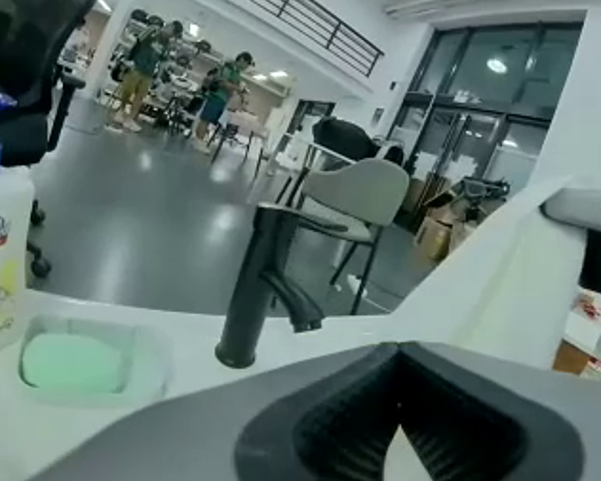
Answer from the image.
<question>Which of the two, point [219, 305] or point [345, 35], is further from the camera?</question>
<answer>point [345, 35]</answer>
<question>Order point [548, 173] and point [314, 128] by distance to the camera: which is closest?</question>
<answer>point [314, 128]</answer>
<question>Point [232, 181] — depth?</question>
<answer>around 3.52 metres</answer>
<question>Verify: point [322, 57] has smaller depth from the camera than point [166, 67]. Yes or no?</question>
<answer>no</answer>
